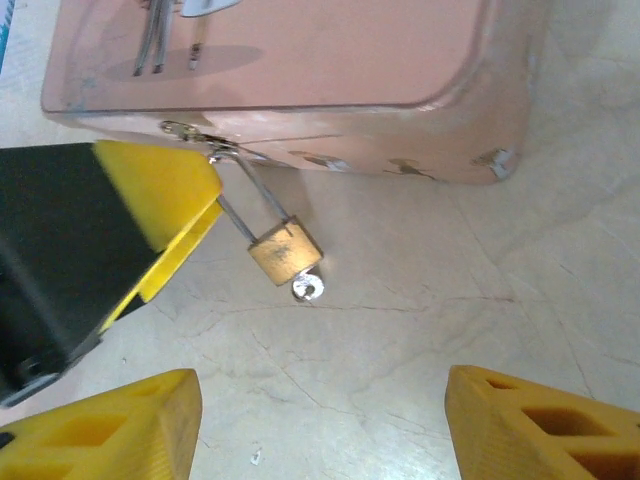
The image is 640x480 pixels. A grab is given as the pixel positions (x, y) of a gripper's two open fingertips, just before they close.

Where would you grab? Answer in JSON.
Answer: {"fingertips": [[247, 254], [353, 293]]}

